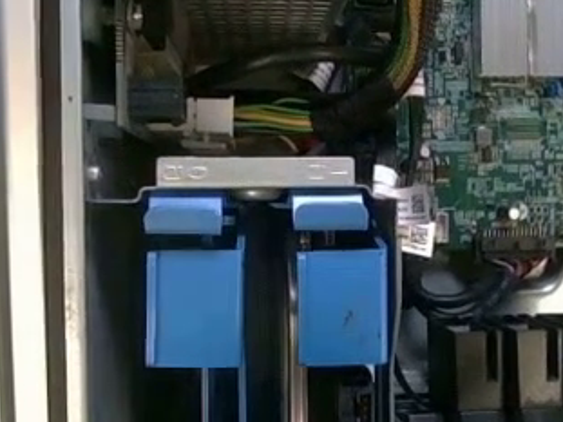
How far back is the spot at column 455, row 2 relative to the disk seen at column 341, row 303, as seen by the camera? Measure in centimetres. Digits only.

13.6

Let me know the depth of the spot at column 270, row 172. Measure in centimetres. Digits only.

15.8

Relative to the camera, is the spot at column 194, row 91 farther off than the spot at column 189, row 194? (yes/no)

yes

Checking: how far is the spot at column 283, row 408 from my camera right now? Measure in centimetres. Digits only.

16.9

So how far away from us is the spot at column 102, row 140 in this picture? Measure in centimetres. Digits only.

16.4

Estimate how far from the lens the spot at column 299, row 125 is. Measure in centimetres. Digits only.

22.6

Judging from the image, how far is the disk seen at column 341, row 303 from the spot at column 102, row 140? Measure in centimetres. Digits only.

6.6

